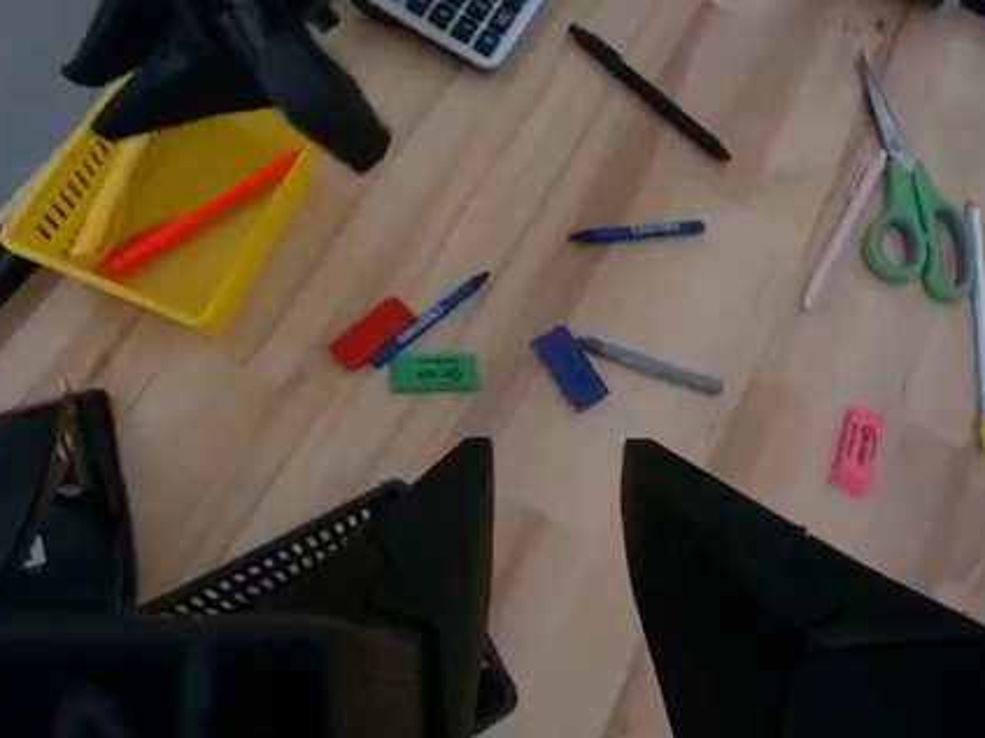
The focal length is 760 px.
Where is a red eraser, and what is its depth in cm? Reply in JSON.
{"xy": [385, 322], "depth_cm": 42.5}
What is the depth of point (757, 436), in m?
0.436
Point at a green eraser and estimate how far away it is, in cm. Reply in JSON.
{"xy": [420, 371], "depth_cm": 41.7}
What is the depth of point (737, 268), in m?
0.474
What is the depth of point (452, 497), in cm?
8.4
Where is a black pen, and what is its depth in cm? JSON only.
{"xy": [592, 43], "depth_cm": 51.8}
